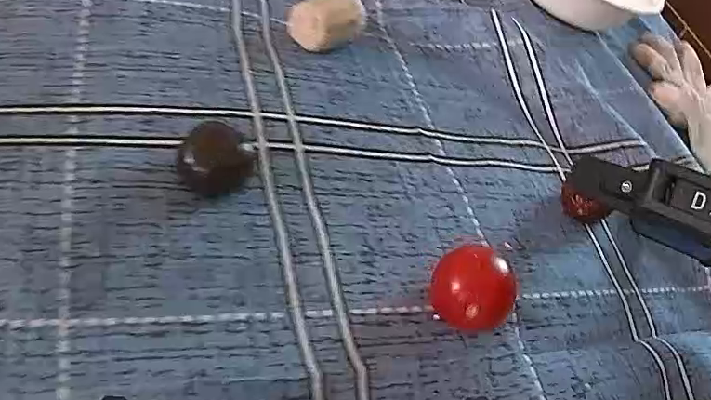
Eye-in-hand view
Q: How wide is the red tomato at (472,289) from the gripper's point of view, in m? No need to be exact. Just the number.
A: 0.03
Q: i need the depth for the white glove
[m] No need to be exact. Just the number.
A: 0.34
